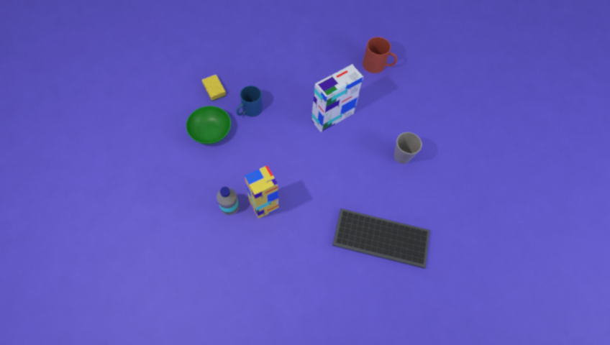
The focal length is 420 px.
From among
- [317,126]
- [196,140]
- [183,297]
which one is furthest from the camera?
[317,126]

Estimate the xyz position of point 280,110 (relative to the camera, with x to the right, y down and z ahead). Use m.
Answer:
(-0.090, -0.233, 1.580)

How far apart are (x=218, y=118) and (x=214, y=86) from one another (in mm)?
135

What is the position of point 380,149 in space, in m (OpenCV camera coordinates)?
(0.274, -0.082, 1.523)

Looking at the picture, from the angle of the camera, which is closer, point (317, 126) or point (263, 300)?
point (263, 300)

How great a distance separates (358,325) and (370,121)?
72.5 cm

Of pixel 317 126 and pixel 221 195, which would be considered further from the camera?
pixel 317 126

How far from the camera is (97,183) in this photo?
1417 mm

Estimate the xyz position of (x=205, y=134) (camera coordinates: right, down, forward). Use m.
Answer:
(-0.359, -0.138, 1.516)

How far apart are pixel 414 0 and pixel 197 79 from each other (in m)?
1.018

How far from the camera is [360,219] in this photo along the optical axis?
1.383 metres

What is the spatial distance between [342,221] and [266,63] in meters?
0.718

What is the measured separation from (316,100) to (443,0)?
2.944ft

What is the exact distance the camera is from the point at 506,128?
5.211 ft

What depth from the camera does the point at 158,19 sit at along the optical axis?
1.752m

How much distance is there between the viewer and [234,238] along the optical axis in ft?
4.440

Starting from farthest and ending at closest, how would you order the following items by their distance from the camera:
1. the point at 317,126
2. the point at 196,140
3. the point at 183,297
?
1. the point at 317,126
2. the point at 196,140
3. the point at 183,297

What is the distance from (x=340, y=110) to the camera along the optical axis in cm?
149.5

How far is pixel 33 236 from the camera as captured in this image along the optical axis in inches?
52.29

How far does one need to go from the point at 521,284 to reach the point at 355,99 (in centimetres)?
81.0

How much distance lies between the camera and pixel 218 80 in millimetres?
1591

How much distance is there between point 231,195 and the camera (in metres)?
1.302

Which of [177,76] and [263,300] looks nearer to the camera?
[263,300]
